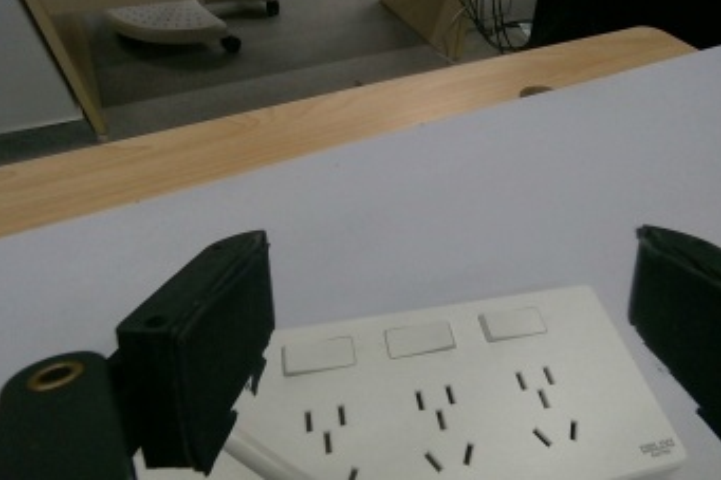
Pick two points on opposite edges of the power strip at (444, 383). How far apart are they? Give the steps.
Physical size ~ 16.1 cm
Opposite edges: (261, 383), (643, 383)
Size in pixels = 643 - 261 = 382 px
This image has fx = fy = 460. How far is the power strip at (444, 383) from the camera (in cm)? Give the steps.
Depth = focal length * physical size / size in pixels = 460 * 16.1 / 382 = 19.4 cm
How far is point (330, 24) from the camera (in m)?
1.826
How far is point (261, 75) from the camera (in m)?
1.536
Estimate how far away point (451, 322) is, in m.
0.209
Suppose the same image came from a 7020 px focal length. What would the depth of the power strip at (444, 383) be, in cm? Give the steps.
Depth = focal length * physical size / size in pixels = 7020 * 16.1 / 382 = 295.9 cm
